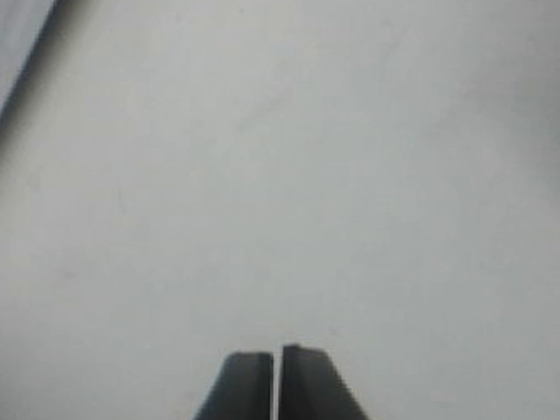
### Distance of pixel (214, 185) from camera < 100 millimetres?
Nope

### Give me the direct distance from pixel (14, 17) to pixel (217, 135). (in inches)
2.7 inches

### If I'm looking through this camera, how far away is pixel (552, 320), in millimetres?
188 millimetres

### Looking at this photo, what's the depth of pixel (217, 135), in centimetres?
25.5 centimetres

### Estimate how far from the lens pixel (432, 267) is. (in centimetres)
20.8 centimetres

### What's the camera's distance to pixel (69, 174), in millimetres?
315 millimetres

